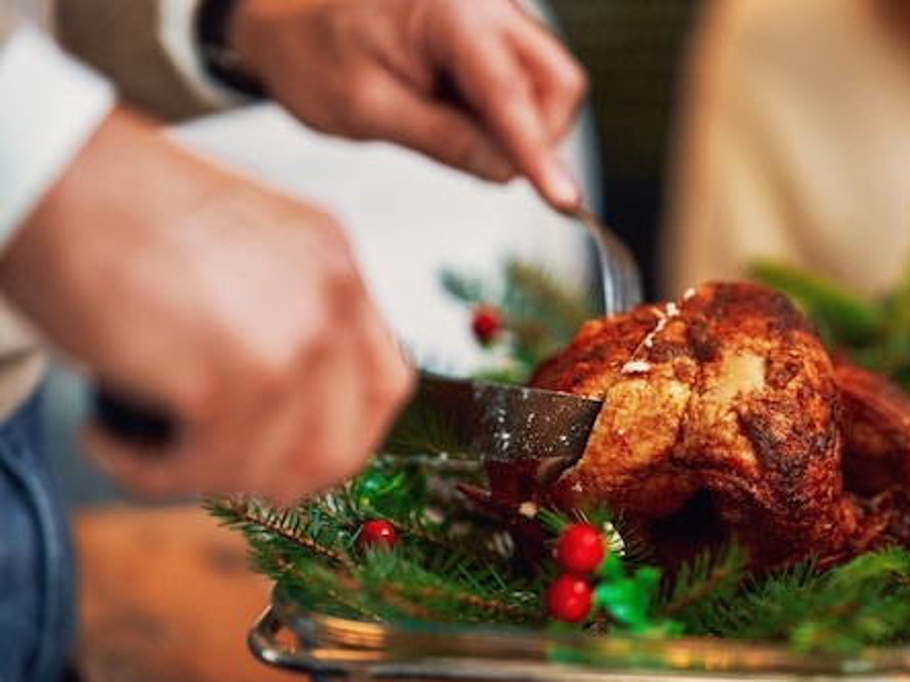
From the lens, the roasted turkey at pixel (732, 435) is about 69.6 cm away.
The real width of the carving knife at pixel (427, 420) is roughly 2.6 cm.
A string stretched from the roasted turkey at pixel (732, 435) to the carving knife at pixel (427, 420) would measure 9.9 cm.
